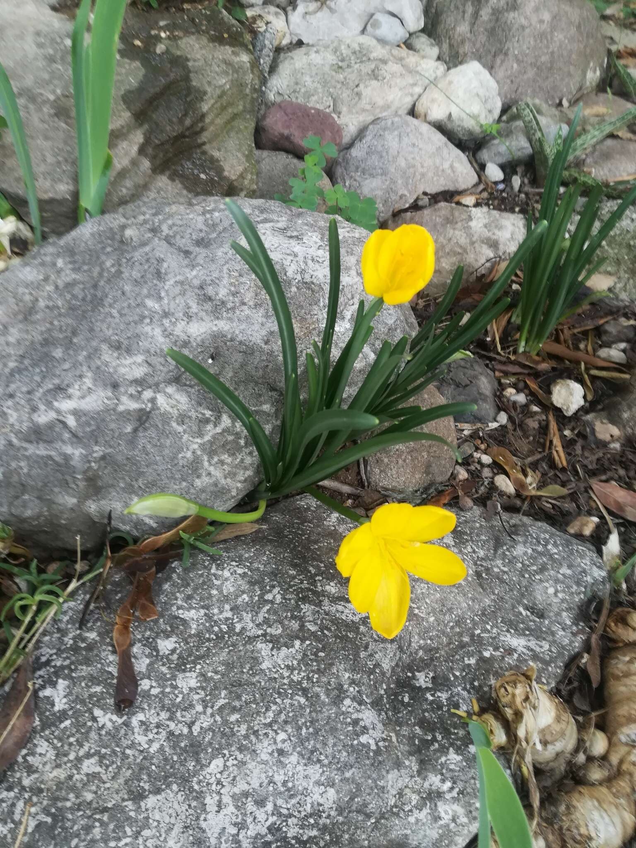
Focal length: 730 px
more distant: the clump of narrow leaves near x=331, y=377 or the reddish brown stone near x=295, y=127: reddish brown stone
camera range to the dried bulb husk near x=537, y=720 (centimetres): 26
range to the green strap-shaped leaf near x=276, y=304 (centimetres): 27
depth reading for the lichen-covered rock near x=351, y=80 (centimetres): 54
